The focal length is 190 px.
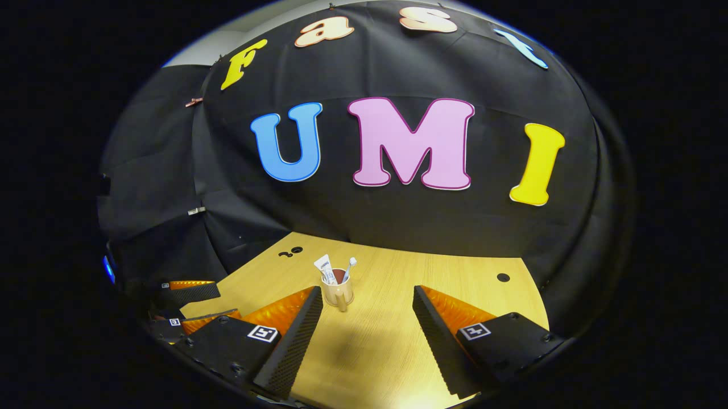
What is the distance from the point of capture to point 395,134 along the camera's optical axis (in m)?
0.46

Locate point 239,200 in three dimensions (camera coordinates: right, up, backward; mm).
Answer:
(-631, 56, -765)

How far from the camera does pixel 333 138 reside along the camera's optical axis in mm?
514

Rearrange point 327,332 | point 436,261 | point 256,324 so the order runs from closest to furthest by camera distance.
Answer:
1. point 256,324
2. point 327,332
3. point 436,261

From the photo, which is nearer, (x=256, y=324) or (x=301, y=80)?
(x=256, y=324)

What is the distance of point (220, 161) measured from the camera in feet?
2.16

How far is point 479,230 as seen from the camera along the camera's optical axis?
545mm

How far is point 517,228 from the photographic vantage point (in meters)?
0.48

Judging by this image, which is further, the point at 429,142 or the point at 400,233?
the point at 400,233

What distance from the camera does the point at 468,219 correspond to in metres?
0.54

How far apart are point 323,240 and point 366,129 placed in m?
0.59

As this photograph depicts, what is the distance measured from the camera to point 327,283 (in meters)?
0.41

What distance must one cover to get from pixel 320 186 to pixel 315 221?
0.23 metres

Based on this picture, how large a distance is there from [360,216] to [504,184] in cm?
51.6

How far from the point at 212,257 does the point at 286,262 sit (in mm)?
469

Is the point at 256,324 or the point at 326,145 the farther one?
the point at 326,145

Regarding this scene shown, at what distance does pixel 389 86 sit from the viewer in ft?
1.31

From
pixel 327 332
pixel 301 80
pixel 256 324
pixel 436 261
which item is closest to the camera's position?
pixel 256 324

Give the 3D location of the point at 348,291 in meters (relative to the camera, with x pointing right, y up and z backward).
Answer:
(-0.044, -0.248, -0.449)

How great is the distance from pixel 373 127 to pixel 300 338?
53.0cm

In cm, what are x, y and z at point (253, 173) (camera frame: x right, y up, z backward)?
(-47.9, 18.1, -67.1)

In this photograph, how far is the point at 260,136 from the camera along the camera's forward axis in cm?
55.1

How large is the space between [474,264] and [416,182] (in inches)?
16.74
